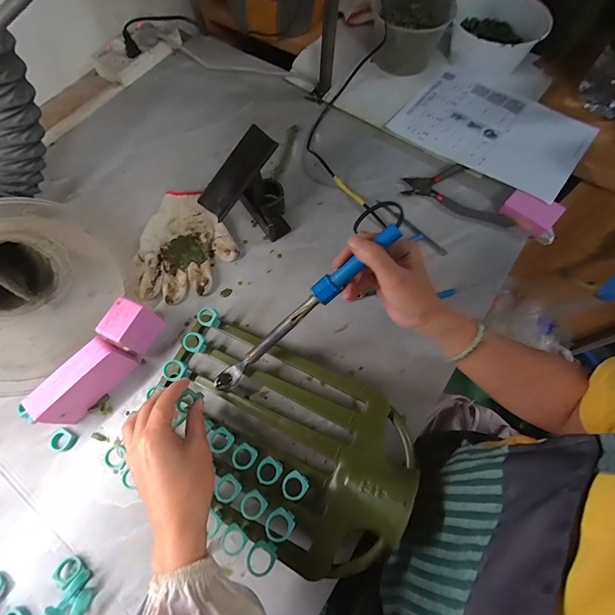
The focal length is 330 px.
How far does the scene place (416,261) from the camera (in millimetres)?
344

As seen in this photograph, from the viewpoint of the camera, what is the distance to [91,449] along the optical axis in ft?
1.385

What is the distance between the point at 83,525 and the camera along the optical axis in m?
0.391

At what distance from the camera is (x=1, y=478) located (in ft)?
1.354

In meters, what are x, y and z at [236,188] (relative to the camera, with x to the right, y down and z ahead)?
(-0.104, -0.175, 0.492)

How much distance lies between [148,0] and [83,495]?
1005 mm

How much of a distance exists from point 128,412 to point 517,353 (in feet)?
1.575

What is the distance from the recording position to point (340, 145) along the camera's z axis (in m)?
0.605

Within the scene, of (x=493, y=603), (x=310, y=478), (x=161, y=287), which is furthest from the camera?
(x=161, y=287)

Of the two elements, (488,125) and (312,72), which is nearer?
(488,125)

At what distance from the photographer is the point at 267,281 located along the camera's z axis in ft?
1.658

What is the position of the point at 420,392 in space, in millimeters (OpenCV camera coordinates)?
(147, 110, 432)

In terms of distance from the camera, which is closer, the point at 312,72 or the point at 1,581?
the point at 1,581

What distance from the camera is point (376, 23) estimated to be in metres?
0.615

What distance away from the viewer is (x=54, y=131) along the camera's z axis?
650 millimetres

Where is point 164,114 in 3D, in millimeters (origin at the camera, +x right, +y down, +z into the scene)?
(-289, -389, 672)

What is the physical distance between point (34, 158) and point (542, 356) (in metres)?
0.731

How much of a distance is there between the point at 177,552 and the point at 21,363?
11.92 inches

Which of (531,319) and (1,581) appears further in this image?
(531,319)

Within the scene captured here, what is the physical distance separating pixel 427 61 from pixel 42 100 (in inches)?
31.66

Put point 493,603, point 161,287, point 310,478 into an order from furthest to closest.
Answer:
point 161,287 > point 310,478 > point 493,603

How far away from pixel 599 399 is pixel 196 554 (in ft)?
1.282

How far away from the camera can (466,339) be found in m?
0.363
